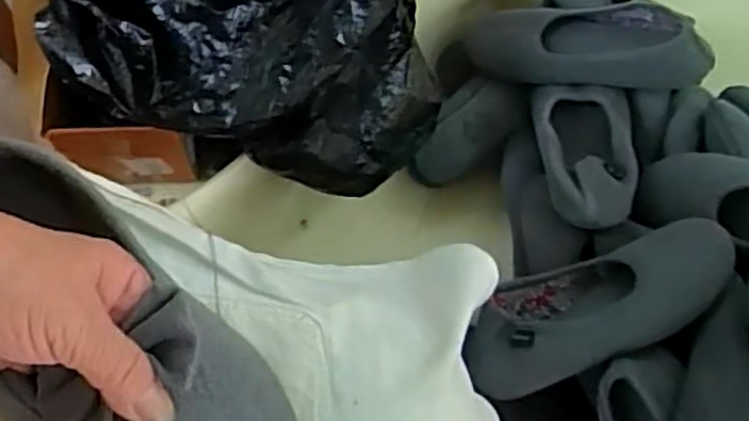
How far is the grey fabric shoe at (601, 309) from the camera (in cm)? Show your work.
Opposite edges: (466, 359), (735, 251)
True size across the line of sight ≈ 24.8 cm
Size in pixels = √((735 - 466)² + (359 - 251)²) = 290 px
Focal length ≈ 760 px
Depth = focal length × true size / size in pixels = 760 × 24.8 / 290 = 65.0 cm
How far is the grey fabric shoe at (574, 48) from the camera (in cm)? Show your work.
Opposite edges: (464, 45), (709, 45)
True size across the line of sight ≈ 26.2 cm
Size in pixels = 709 - 464 = 245 px
Depth = focal length × true size / size in pixels = 760 × 26.2 / 245 = 81.3 cm
